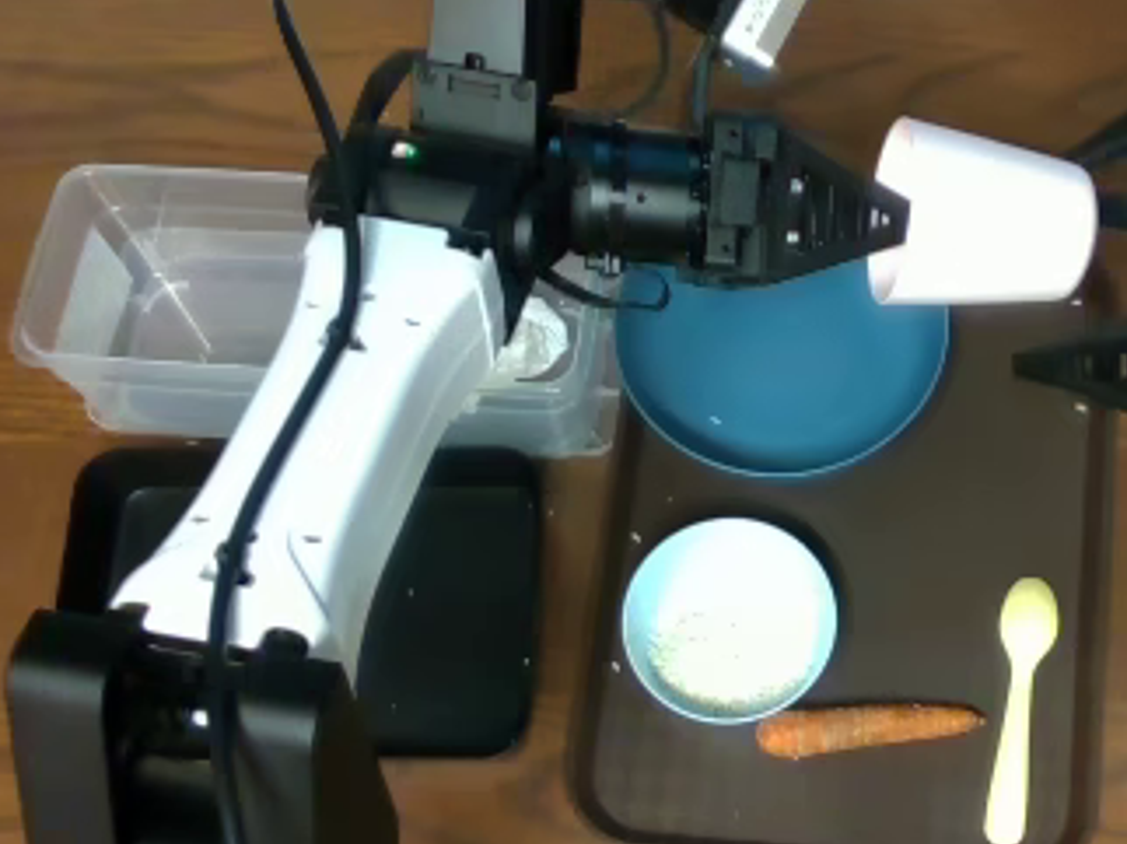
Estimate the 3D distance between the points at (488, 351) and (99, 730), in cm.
19.9
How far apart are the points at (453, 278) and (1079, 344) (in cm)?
25.2
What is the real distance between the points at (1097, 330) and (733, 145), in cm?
16.4
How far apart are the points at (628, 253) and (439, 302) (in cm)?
14.6
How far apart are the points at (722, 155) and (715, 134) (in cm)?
0.9
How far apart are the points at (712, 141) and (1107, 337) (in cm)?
17.6
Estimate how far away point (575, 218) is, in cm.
65.7
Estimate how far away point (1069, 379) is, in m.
0.668
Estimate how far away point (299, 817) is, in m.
0.453
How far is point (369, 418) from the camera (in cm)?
51.2
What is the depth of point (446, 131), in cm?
62.5
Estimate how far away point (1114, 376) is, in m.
0.669
